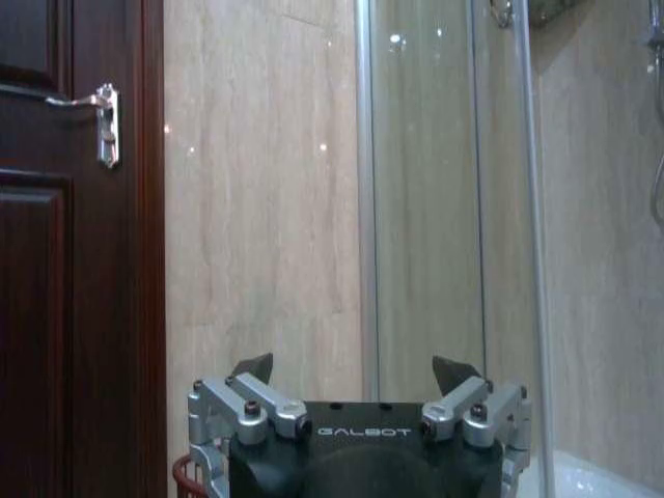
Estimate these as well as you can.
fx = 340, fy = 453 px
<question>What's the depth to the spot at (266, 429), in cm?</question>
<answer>13.5</answer>
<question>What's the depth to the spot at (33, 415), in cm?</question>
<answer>72.9</answer>
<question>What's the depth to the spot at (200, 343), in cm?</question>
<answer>77.8</answer>
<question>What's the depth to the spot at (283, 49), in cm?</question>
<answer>89.1</answer>
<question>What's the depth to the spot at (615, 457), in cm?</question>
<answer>109.6</answer>
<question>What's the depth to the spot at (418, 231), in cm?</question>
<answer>78.4</answer>
